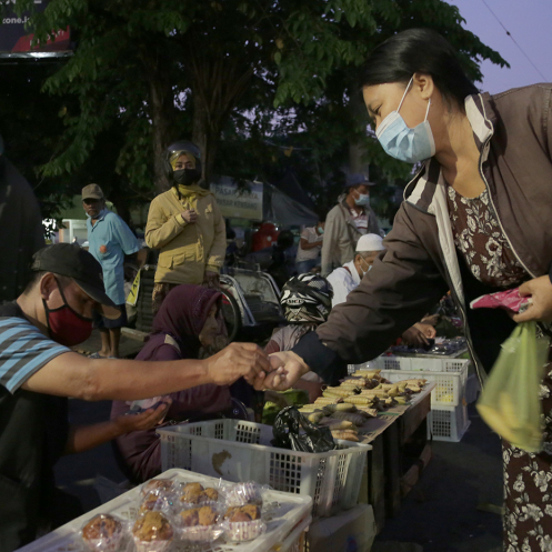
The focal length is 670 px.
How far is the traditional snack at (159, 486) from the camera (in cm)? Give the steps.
Edge pixels: (141, 487), (173, 482)
Actual span: about 10.8 cm
Span in pixels = sqrt((173 - 141)^2 + (487 - 482)^2) = 32 px
Distance = focal length * actual span / span in pixels = 670 * 10.8 / 32 = 226.1 cm
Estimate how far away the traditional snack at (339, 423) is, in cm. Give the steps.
Edge pixels: (319, 423), (355, 428)
Actual span: about 17.7 cm
Span in pixels = sqrt((355 - 319)^2 + (428 - 423)^2) = 36 px
Distance = focal length * actual span / span in pixels = 670 * 17.7 / 36 = 329.4 cm
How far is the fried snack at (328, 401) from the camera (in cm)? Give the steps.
Edge pixels: (314, 401), (342, 401)
Actual span: about 17.4 cm
Span in pixels = 342 - 314 = 28 px
Distance = focal length * actual span / span in pixels = 670 * 17.4 / 28 = 416.4 cm
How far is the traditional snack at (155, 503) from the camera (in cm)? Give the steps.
Edge pixels: (139, 505), (168, 505)
Actual span: about 9.1 cm
Span in pixels = 168 - 139 = 29 px
Distance = focal length * actual span / span in pixels = 670 * 9.1 / 29 = 210.2 cm
